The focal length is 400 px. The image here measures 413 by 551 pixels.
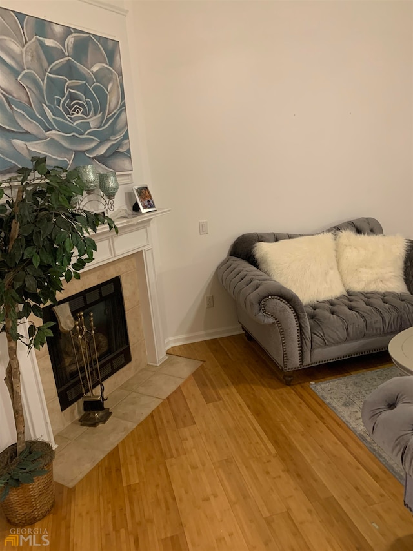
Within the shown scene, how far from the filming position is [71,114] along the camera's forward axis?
7.37 feet

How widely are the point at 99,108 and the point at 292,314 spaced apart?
1698 millimetres

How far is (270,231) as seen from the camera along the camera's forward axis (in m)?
3.31

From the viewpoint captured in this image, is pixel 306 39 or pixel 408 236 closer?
pixel 306 39

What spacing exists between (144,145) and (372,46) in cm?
197

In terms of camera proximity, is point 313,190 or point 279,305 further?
point 313,190

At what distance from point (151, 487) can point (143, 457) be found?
21 centimetres

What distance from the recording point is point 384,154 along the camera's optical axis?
3.42 metres

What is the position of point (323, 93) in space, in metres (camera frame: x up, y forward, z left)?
(1.43, 3.16, -0.92)

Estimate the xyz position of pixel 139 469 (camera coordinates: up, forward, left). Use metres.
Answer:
(-0.98, 2.03, 0.34)

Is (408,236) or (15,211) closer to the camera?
(15,211)

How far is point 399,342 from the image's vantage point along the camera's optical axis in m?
2.11

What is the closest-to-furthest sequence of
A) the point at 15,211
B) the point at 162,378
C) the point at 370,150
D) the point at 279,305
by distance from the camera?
1. the point at 15,211
2. the point at 279,305
3. the point at 162,378
4. the point at 370,150

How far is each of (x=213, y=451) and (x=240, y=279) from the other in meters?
1.10

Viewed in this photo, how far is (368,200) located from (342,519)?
2.62 metres

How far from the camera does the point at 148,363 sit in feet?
10.1

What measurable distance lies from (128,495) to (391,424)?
1.30 metres

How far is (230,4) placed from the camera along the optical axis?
283 cm

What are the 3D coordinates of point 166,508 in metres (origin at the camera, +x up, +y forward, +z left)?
(-1.04, 1.79, 0.18)

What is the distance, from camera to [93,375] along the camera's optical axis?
2.60 metres

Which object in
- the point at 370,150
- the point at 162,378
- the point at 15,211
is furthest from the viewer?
the point at 370,150

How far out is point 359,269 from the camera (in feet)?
9.70

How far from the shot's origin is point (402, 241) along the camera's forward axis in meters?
3.04
